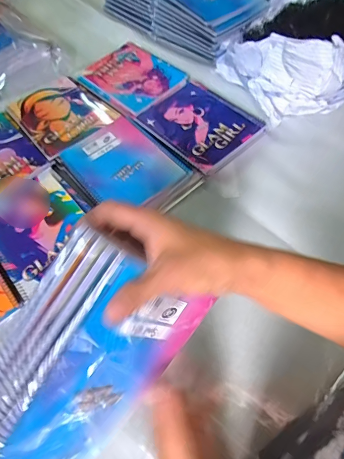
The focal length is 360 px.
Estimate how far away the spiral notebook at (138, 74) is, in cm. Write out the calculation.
Endpoints: (76, 79), (187, 76)
Physical size ~ 23.7 cm
Size in pixels = sqrt((187 - 76)**2 + (79 - 76)**2) = 111 px
Depth = focal length * physical size / size in pixels = 360 * 23.7 / 111 = 76.9 cm
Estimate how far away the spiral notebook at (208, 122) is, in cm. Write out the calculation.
Endpoints: (137, 117), (265, 125)
Physical size ~ 24.4 cm
Size in pixels = sqrt((265 - 137)**2 + (125 - 117)**2) = 128 px
Depth = focal length * physical size / size in pixels = 360 * 24.4 / 128 = 68.6 cm
